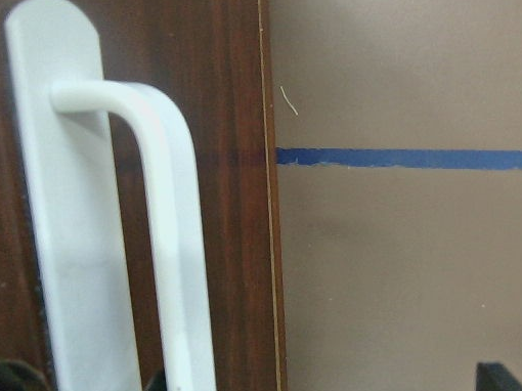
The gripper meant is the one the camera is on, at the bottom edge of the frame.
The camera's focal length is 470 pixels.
Can you tell me how I should move the hand, sideways, vertically and forward or back, to get to the white loop handle located at (157, 242)?
Answer:
Left by 0.045 m, then up by 0.053 m, then back by 0.038 m
